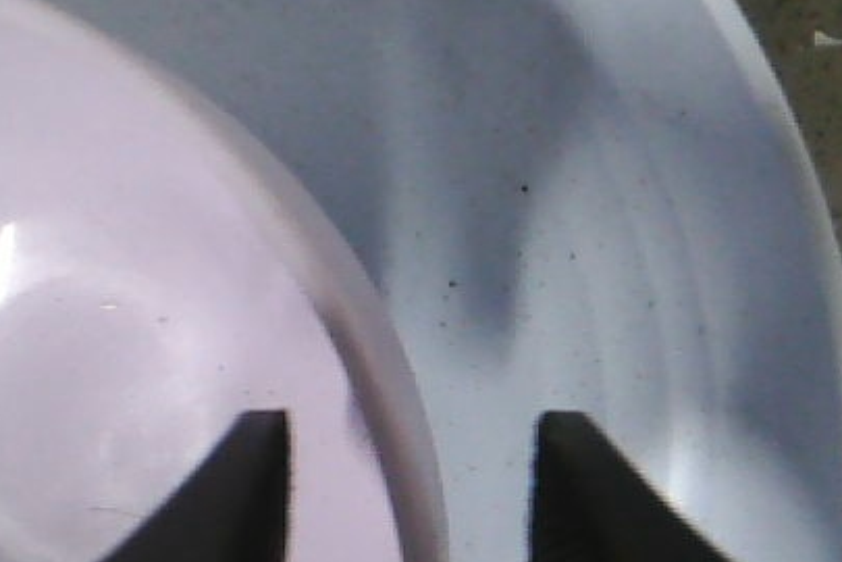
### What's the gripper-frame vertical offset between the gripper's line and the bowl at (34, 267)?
1.1cm up

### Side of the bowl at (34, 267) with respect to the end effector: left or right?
left

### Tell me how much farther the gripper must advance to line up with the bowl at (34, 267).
4.0cm

